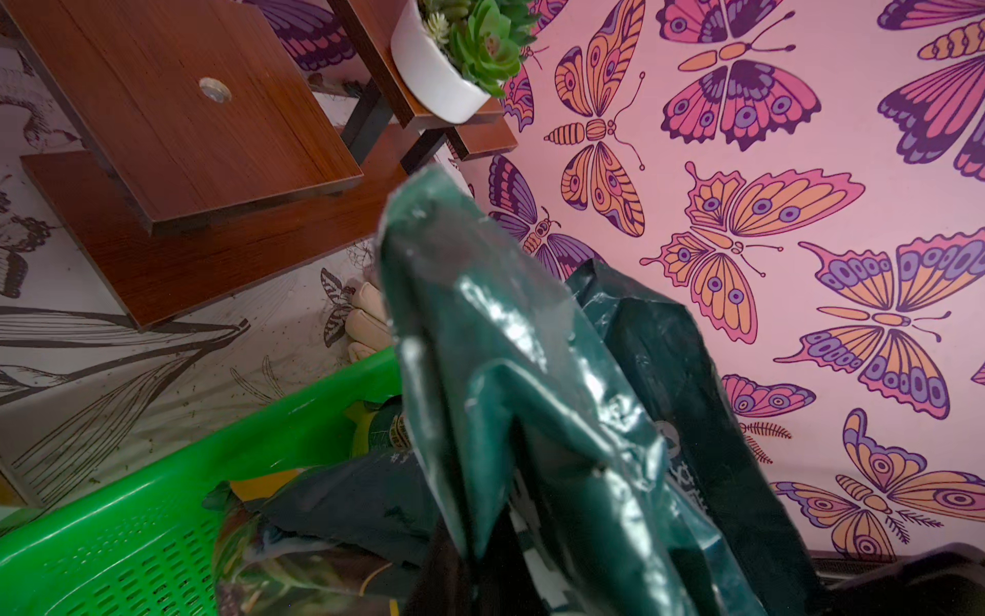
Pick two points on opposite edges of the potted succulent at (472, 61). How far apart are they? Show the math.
Actual span: about 8.7 cm
Opposite edges: (394, 61), (522, 61)
Apparent span = 522 - 394 = 128 px
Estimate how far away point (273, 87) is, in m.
0.254
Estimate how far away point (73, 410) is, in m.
0.243
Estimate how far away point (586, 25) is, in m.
0.529
